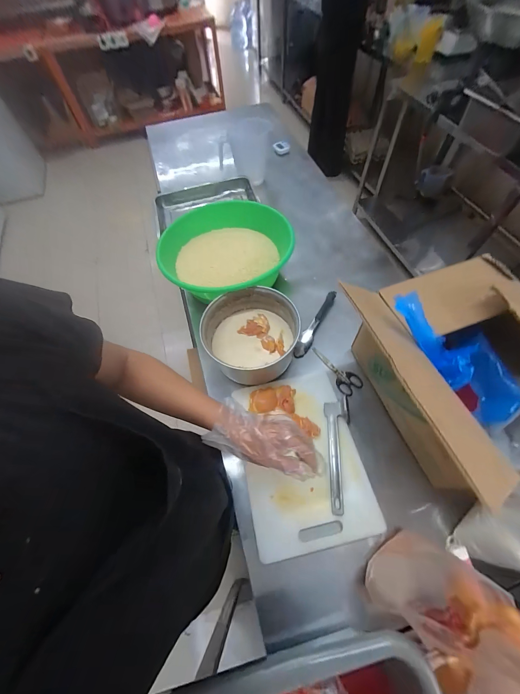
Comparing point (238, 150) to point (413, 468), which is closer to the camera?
point (413, 468)

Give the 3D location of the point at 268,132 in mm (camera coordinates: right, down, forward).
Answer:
(31, -743, 931)

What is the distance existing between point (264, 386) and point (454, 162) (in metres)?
2.493

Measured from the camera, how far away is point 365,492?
541 millimetres

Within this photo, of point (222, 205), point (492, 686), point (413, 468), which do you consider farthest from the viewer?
point (222, 205)

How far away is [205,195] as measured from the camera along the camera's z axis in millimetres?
1057

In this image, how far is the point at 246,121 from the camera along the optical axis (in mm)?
1044

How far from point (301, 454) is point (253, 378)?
298 mm

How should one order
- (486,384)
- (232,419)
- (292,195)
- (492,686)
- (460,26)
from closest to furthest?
(492,686)
(232,419)
(486,384)
(292,195)
(460,26)

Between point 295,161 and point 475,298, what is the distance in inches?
38.77

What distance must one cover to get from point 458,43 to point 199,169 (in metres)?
1.985

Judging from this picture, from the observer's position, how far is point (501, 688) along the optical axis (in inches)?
8.50

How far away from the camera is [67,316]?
13.14 inches

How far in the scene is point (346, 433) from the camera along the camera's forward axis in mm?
598

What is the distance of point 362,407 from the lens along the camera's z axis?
2.196 feet

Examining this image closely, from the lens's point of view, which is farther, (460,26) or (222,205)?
(460,26)

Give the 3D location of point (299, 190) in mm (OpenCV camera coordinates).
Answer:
(162, -637, 1091)

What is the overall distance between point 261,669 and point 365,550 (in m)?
0.255

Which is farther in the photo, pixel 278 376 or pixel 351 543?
pixel 278 376

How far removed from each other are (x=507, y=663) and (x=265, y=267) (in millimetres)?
816

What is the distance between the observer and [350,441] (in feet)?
1.935

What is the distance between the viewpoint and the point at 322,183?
1.078 metres

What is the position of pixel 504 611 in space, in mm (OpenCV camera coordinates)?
(256, 277, 282)
